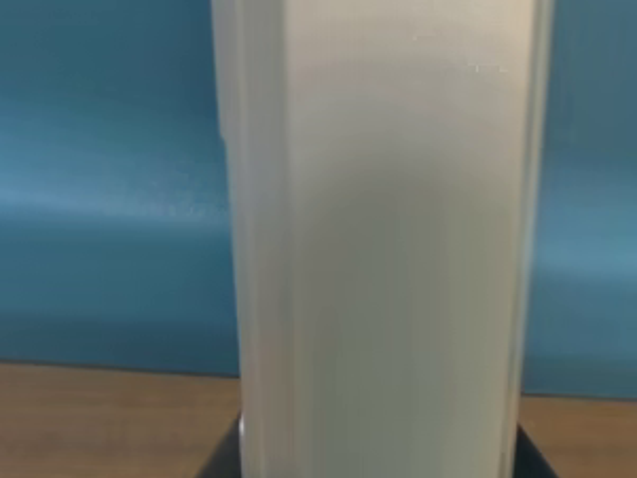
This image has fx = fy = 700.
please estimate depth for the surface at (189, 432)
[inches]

Roughly 14.1in from the viewpoint.

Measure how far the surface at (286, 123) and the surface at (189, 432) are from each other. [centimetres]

My estimate is 32.9cm.

